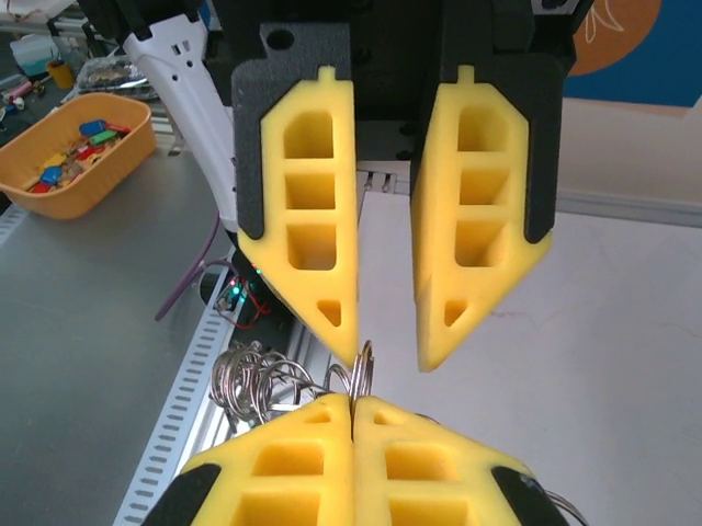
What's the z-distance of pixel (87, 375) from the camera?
50.0 centimeters from the camera.
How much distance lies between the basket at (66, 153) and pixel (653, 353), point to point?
Approximately 92.3 centimeters.
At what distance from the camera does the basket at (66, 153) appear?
Approximately 72.8 centimeters.
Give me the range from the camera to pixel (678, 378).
49.3 centimeters.
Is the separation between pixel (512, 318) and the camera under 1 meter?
yes
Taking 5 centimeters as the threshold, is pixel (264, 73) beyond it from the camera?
yes
